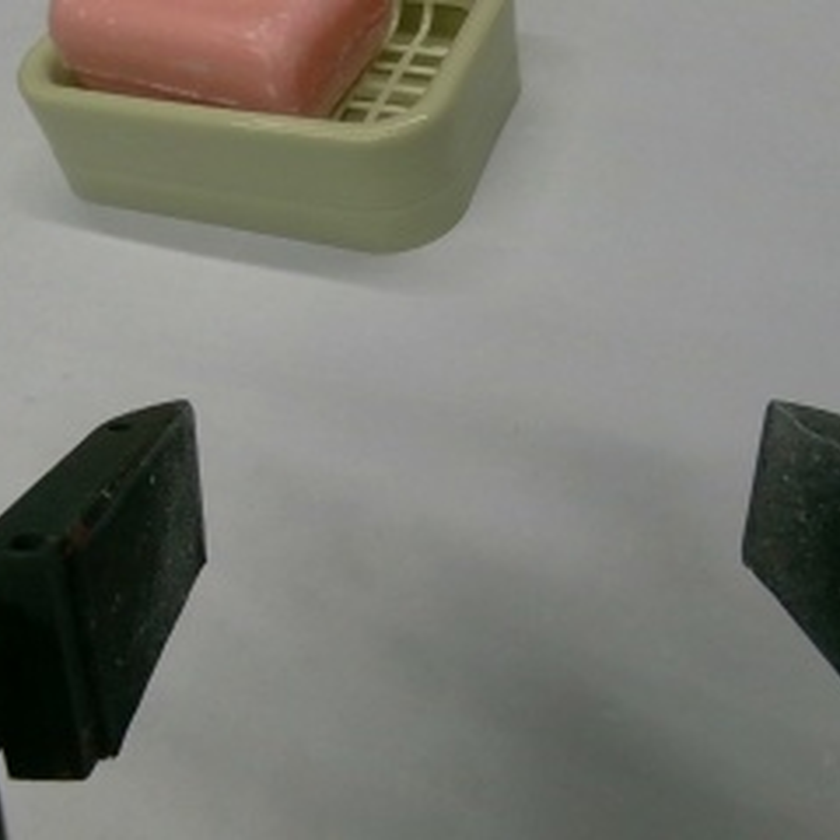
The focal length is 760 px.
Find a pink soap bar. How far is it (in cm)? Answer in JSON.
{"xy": [271, 57], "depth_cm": 17.4}
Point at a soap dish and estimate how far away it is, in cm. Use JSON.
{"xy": [358, 180], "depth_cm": 17.5}
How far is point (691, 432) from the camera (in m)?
0.15
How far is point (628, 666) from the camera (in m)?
0.13
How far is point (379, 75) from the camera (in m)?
0.21
